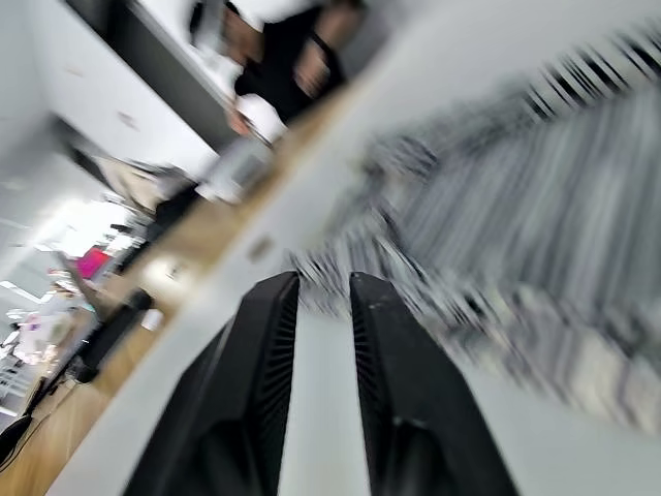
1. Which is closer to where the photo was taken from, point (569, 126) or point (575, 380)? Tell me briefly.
Going with point (575, 380).
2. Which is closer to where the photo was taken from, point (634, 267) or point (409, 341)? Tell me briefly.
Going with point (409, 341).
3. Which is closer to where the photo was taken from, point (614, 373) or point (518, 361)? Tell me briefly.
Going with point (614, 373).
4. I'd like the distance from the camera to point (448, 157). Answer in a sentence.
Point (448, 157) sits about 28.1 cm away.
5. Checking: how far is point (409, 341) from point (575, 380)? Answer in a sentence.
The distance is about 10.8 cm.
